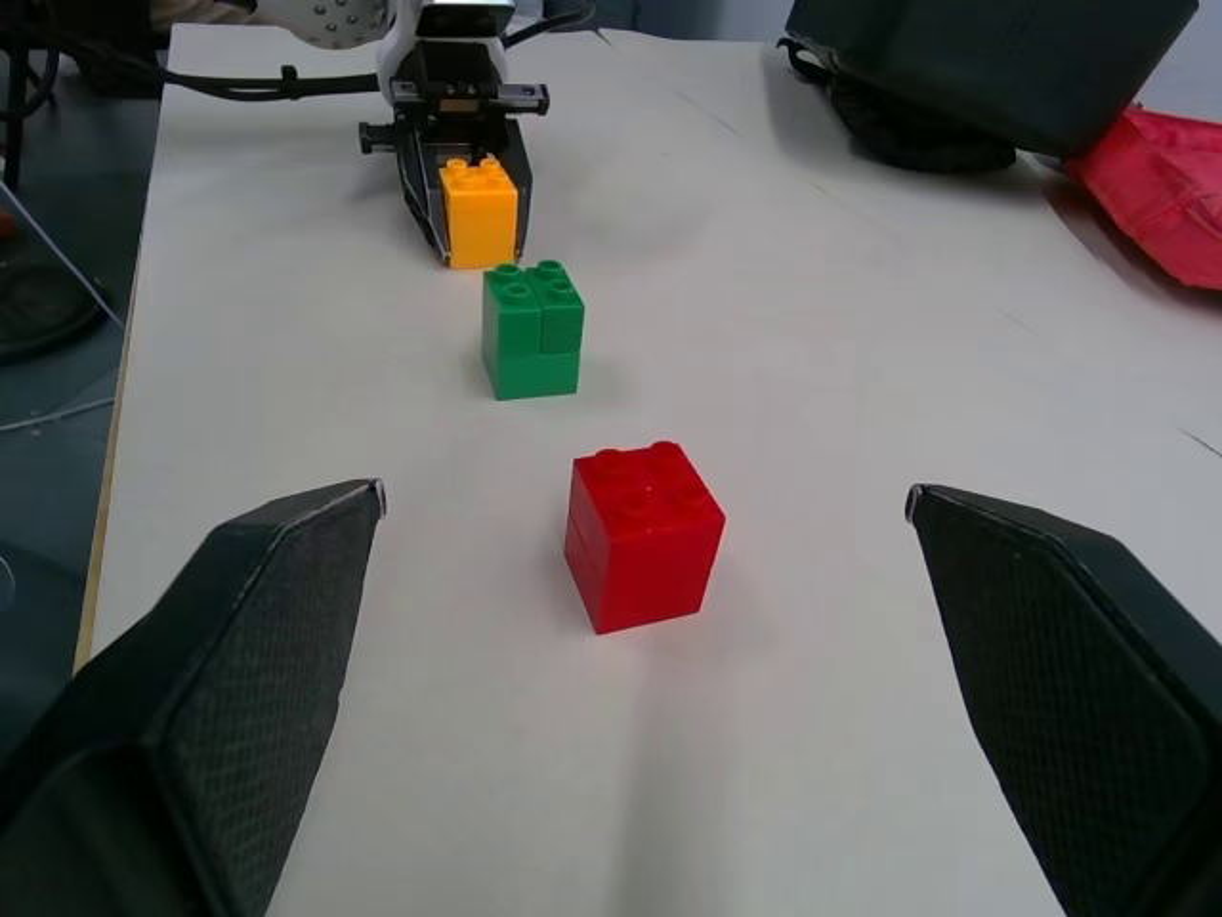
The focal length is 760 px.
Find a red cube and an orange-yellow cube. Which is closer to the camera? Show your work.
Red cube: pixel (646, 524), depth ≈ 17.2 cm
Orange-yellow cube: pixel (482, 191), depth ≈ 31.5 cm
Depths: 17.2 < 31.5
Answer: red cube
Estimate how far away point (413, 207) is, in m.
0.34
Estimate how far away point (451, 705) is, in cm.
17.9
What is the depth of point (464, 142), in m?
0.35
